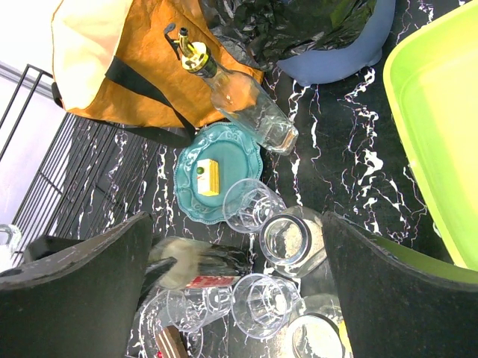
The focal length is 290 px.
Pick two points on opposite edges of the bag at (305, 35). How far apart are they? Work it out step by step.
Physical span ≈ 19.1 cm
Edge pixels: (213, 35), (359, 35)
Apparent span = 359 - 213 = 146 px
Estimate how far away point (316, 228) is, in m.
0.392
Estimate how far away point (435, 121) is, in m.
0.418
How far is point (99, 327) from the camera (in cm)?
9.2
